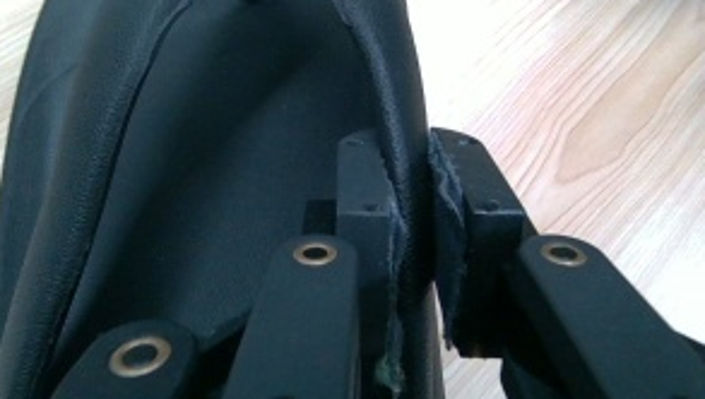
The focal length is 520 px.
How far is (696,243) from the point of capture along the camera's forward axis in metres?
0.215

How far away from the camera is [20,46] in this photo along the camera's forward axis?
194 millimetres

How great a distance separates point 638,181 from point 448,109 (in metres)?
0.087

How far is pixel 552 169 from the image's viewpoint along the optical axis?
215 millimetres

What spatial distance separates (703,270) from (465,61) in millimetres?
129

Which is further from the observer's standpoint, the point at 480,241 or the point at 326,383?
the point at 480,241

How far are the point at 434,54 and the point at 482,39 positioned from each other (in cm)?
2.5

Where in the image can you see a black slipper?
(205, 118)

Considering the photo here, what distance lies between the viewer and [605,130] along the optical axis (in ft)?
0.737

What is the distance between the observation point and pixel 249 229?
0.126 metres

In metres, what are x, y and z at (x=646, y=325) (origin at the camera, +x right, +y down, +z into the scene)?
(0.033, 0.014, 0.059)

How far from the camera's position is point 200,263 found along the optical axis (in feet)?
0.416

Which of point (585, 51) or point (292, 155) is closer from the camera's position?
point (292, 155)

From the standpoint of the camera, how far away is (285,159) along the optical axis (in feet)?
0.416

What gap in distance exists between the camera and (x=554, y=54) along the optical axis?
0.763 ft

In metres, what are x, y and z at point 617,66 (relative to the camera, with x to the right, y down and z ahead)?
(0.122, -0.062, 0.236)

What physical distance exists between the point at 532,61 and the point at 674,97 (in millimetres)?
70

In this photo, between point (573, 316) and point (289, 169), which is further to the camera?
point (289, 169)
